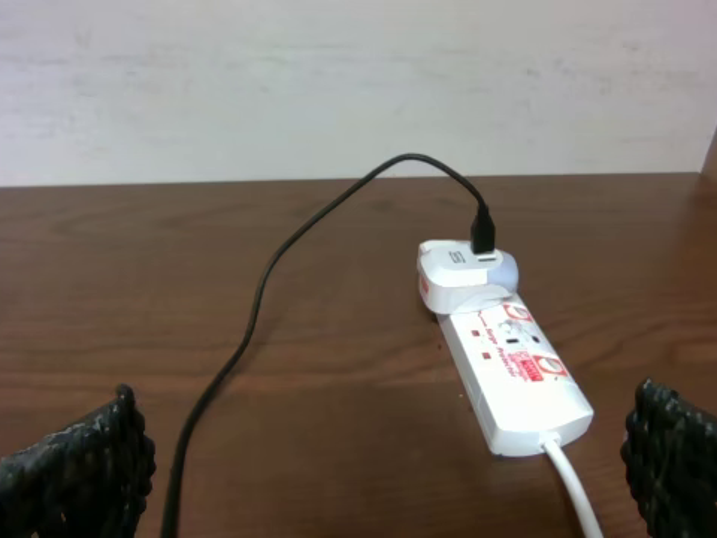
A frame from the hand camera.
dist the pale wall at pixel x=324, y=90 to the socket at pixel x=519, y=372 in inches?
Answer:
about 15.8 in
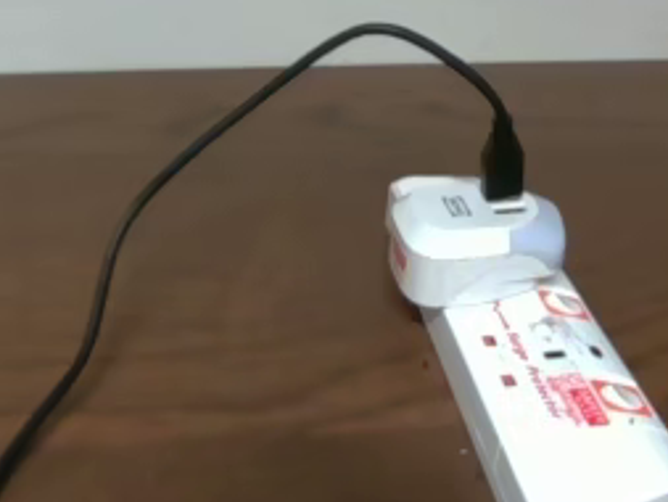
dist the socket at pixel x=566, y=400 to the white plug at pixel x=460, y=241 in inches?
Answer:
about 2.9 in
